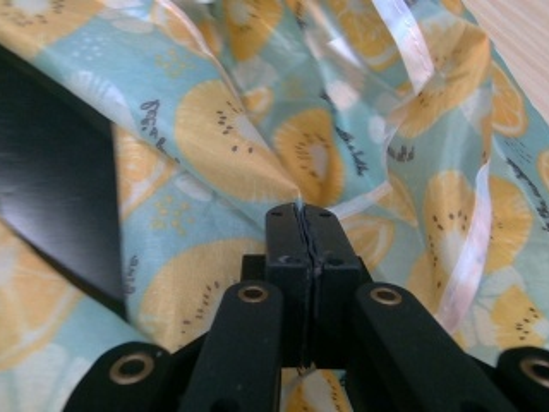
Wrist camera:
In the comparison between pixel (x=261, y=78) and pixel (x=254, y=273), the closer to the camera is pixel (x=254, y=273).
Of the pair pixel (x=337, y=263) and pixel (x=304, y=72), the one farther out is pixel (x=304, y=72).
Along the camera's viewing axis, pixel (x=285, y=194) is 12.0 cm out.
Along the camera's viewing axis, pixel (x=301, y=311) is 8.0 cm out.
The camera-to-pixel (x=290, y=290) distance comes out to 7.8 cm.
